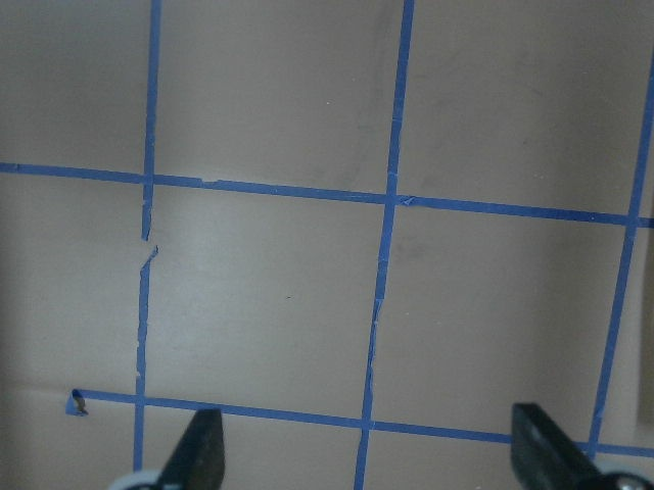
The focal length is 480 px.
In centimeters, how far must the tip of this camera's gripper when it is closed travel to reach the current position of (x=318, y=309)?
33.6

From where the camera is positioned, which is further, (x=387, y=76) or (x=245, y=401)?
(x=245, y=401)

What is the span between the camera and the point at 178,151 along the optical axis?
47.9cm

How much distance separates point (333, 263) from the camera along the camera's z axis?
19.20 inches

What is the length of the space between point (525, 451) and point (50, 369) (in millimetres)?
533

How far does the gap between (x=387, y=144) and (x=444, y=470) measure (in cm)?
35.2

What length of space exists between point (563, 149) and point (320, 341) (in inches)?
12.16

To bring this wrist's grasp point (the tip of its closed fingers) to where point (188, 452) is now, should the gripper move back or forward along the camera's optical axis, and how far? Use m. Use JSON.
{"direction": "back", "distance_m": 0.042}

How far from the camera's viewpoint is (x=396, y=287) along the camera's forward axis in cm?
48.8

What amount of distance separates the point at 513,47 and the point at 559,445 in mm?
425

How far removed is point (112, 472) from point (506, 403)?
1.443 feet

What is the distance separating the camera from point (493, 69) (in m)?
0.454

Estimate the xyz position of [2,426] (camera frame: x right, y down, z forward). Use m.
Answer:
(-0.368, 0.205, 0.531)

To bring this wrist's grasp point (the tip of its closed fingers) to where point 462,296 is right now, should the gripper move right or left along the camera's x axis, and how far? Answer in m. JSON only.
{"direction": "right", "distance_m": 0.124}

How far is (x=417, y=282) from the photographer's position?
0.486m

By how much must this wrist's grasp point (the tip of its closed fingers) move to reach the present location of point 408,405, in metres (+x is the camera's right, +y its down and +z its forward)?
(0.072, 0.113, 0.345)

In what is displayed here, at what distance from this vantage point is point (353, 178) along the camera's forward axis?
1.557ft

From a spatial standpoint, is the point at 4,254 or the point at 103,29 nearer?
the point at 103,29

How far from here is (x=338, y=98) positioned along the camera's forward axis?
0.465 metres

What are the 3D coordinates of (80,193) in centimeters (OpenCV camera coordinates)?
(-25.7, -5.3, 49.0)

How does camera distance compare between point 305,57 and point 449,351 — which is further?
point 449,351

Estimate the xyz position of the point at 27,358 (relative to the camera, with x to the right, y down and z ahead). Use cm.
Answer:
(-33.1, 12.5, 51.9)

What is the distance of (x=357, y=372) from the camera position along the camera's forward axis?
0.502m

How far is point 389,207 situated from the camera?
47.7 centimetres

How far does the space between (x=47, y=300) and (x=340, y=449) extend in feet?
1.161
